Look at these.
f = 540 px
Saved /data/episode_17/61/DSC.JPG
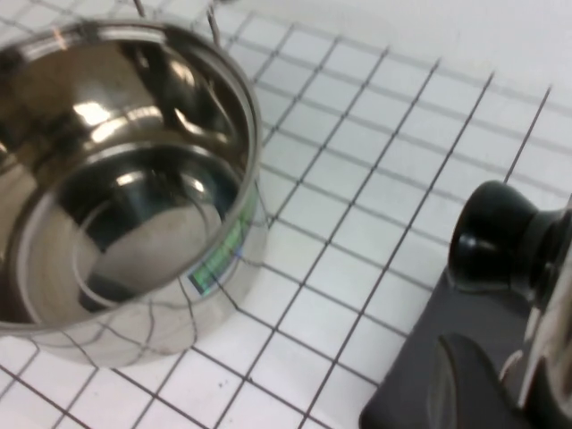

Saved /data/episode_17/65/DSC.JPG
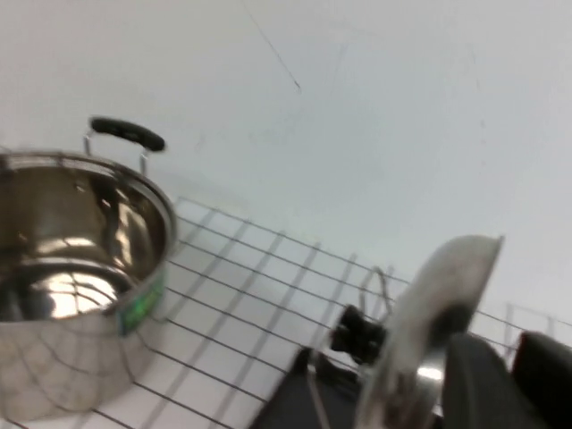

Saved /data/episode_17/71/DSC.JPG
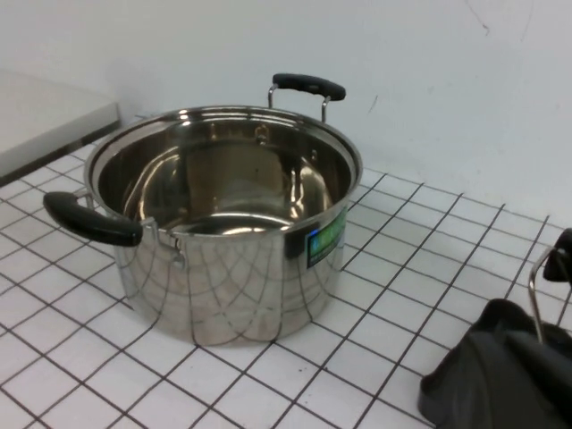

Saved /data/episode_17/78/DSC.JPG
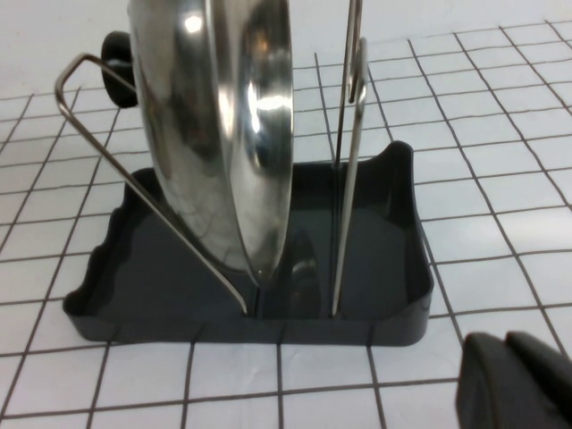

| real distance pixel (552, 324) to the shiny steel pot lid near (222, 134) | 228 millimeters. |
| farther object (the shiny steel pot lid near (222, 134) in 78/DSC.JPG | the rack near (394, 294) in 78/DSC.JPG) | The rack. |
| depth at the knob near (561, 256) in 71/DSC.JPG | 334 millimeters. |
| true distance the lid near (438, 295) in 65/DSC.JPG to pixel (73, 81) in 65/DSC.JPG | 506 millimeters. |
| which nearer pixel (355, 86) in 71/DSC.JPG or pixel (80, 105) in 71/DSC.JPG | Pixel (355, 86) in 71/DSC.JPG. |
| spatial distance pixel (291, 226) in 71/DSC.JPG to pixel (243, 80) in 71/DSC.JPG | 375 millimeters. |
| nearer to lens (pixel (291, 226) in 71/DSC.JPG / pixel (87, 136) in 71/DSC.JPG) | Pixel (291, 226) in 71/DSC.JPG. |
